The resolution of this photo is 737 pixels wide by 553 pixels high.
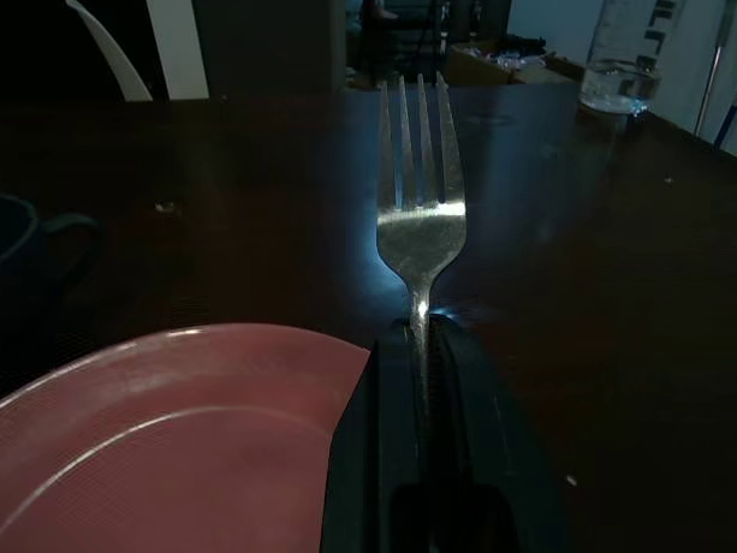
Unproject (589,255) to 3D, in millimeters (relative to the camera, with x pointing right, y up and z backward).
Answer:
(143, 14, -316)

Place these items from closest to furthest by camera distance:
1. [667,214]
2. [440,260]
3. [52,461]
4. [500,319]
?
1. [440,260]
2. [52,461]
3. [500,319]
4. [667,214]

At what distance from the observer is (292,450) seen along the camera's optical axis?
0.19m

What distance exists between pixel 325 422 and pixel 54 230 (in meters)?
0.16

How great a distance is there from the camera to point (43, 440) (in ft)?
0.60

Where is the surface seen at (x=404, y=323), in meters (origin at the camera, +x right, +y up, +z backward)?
(0.008, -0.010, -0.103)

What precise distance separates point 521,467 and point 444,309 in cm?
20.2

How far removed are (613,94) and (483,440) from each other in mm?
568

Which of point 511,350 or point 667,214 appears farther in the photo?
point 667,214

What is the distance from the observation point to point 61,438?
0.608 feet

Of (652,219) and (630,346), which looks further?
(652,219)

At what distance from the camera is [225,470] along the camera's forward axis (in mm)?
181

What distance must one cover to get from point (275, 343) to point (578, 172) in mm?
331

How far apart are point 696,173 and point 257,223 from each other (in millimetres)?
375

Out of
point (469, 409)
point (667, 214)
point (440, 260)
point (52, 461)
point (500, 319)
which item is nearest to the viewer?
point (469, 409)

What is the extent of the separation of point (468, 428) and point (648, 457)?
0.16 meters

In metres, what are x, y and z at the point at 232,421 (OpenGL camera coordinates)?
(-0.056, -0.059, -0.200)

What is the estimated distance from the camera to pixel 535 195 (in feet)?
1.28

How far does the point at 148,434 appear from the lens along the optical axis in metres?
0.20

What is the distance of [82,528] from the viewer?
166mm

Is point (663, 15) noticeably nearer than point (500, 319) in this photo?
No

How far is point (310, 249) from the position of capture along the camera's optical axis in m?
0.32

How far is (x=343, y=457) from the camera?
71 mm
